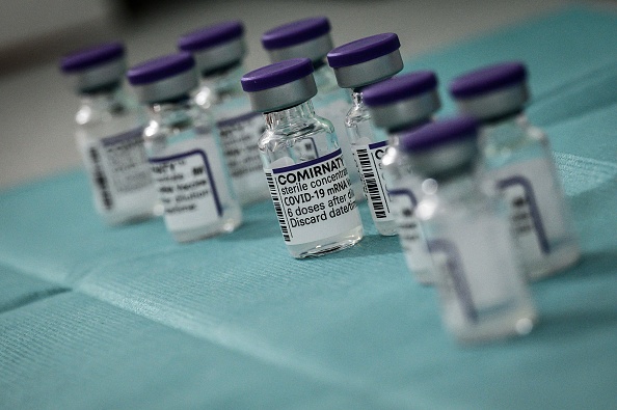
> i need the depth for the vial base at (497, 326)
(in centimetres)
29.9
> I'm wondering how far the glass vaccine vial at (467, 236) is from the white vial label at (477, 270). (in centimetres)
0.7
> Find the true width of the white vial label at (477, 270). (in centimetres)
1.8
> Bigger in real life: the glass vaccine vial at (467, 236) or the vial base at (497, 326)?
glass vaccine vial
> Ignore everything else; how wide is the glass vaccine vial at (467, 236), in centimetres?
1.5
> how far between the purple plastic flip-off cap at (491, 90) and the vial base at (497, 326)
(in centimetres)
4.6
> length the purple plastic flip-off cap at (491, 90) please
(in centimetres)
1.4
